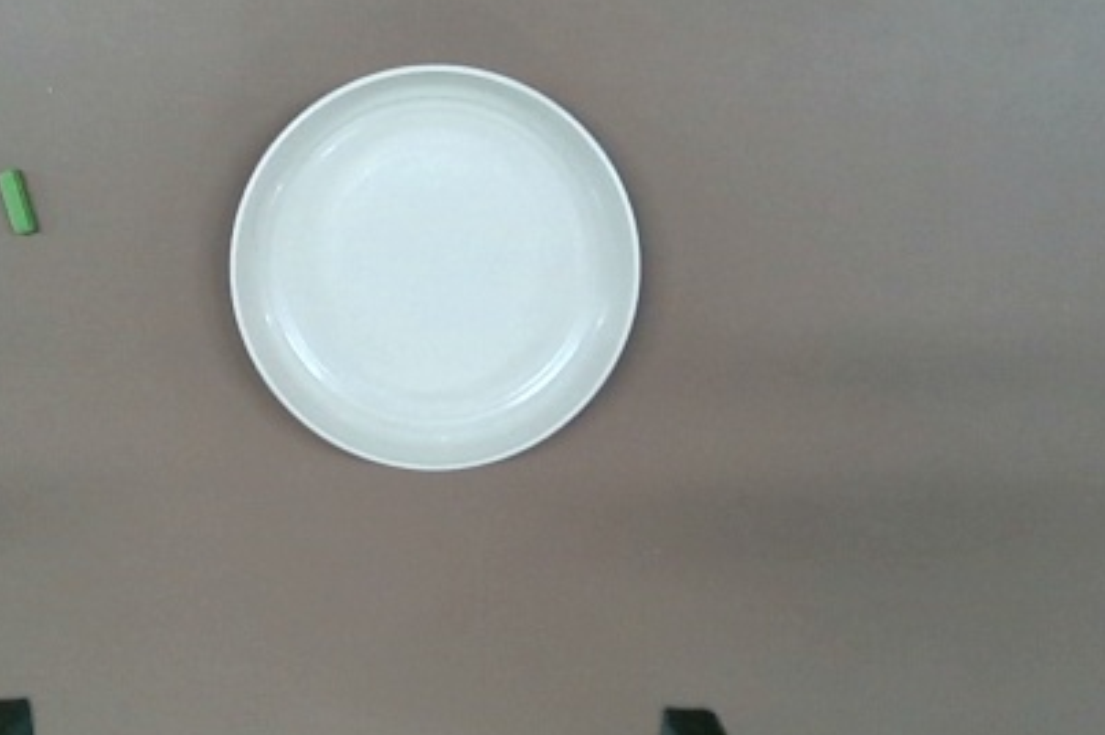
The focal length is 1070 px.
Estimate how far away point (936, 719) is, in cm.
58.7
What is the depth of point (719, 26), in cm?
51.1
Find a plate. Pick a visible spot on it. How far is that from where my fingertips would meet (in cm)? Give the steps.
Where the fingertips would meet: pixel (356, 730), depth ≈ 16.4 cm
Plate: pixel (434, 242), depth ≈ 53.3 cm
Forward = object depth - fingertip depth = 53.3 - 16.4 = 36.9 cm
Right of the fingertips ≈ 1.5 cm
Down from the fingertips ≈ -11.1 cm
Distance = sqrt(forward^2 + right^2 + down^2) = sqrt(36.9^2 + 1.5^2 + (-11.1)^2) = 38.6 cm
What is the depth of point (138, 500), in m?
0.568
